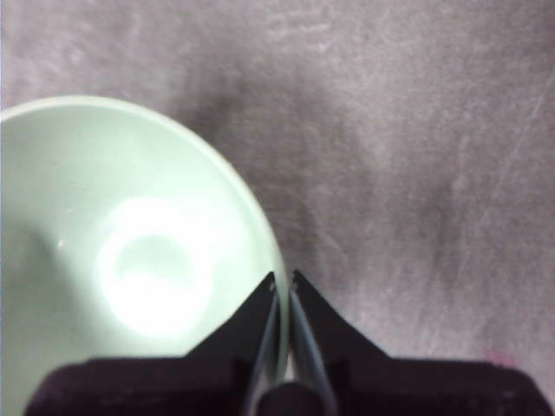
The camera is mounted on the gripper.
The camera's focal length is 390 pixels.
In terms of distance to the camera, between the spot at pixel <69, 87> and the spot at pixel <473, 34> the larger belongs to the spot at pixel <69, 87>.
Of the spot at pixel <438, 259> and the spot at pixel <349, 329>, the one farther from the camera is the spot at pixel <438, 259>.
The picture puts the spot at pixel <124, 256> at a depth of 0.187 m.
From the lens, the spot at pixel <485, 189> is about 0.155 m away.
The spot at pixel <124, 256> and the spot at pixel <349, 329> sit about 0.132 m from each other.
